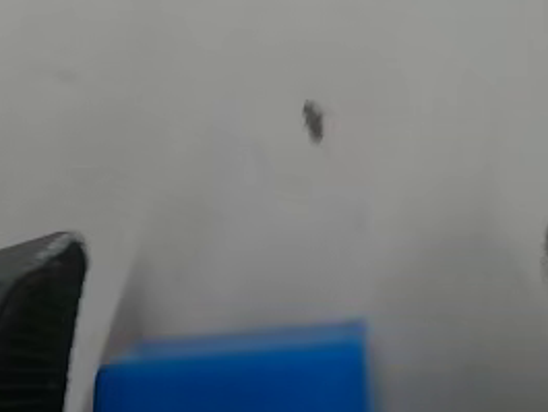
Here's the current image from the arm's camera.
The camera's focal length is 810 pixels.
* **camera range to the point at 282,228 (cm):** 12.9
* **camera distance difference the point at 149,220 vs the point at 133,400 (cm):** 3.6
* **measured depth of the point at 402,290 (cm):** 12.0
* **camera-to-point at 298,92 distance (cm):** 14.3
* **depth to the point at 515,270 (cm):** 11.7
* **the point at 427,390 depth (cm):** 11.1
